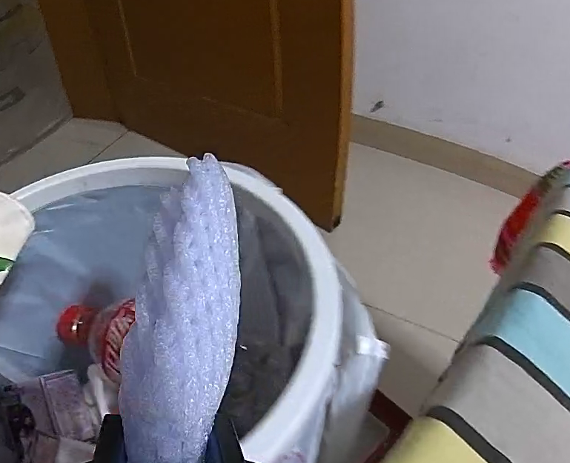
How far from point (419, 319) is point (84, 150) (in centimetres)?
104.6

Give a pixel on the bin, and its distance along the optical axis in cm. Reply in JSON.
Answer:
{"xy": [97, 172], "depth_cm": 28.6}

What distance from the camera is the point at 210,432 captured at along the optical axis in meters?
0.10

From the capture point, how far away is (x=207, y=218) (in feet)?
0.42

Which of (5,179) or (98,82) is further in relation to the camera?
(98,82)

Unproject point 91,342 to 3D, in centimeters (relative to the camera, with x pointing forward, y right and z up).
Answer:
(26.5, -12.2, -7.0)

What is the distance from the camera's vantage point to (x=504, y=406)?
175mm

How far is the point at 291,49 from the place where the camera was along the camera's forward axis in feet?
2.67

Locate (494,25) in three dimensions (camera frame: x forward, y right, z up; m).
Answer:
(0.971, 0.548, 0.520)

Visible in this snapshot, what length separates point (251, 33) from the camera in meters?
0.85

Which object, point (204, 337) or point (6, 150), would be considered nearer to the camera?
point (204, 337)

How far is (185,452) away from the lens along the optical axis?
0.313ft

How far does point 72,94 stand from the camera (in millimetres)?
1392

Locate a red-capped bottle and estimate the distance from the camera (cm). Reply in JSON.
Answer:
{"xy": [97, 331], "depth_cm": 25.9}

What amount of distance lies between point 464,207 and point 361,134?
362 mm

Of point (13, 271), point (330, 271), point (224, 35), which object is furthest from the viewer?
point (224, 35)

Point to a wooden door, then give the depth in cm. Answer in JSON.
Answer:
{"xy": [208, 12], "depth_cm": 88.9}

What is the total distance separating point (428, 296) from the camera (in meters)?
0.89

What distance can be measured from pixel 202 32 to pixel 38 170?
0.67 metres

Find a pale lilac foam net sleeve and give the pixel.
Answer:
(186, 331)

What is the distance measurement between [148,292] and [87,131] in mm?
1426
